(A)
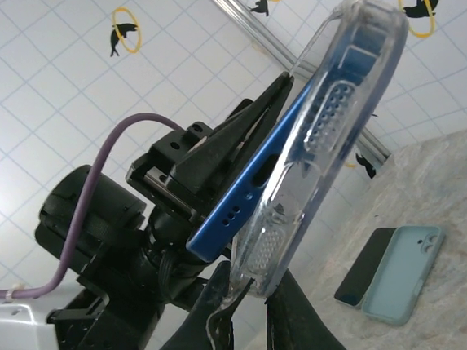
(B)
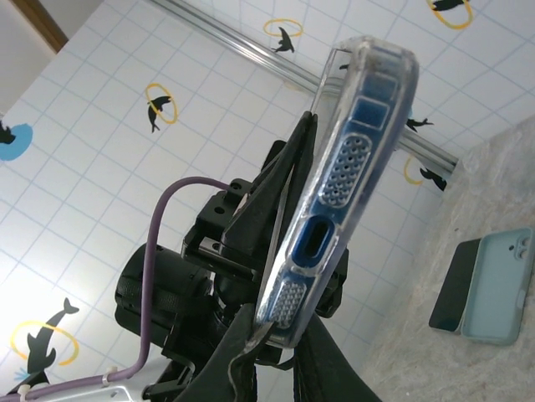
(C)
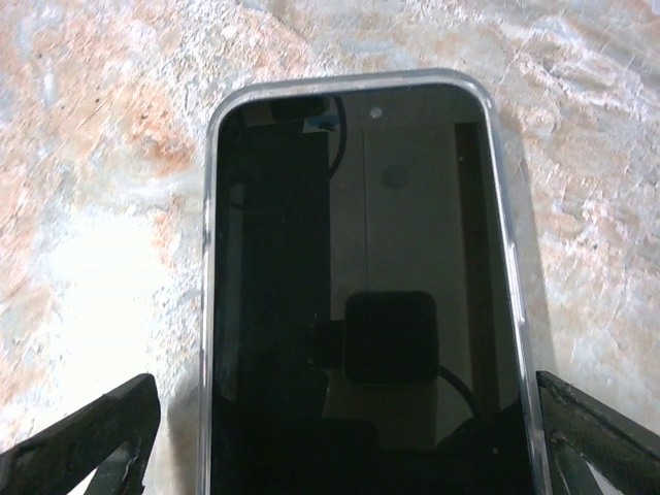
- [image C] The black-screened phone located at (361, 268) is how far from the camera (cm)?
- 9.7 centimetres
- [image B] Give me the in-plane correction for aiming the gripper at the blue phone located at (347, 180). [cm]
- 1.2 centimetres to the right; 5.1 centimetres up
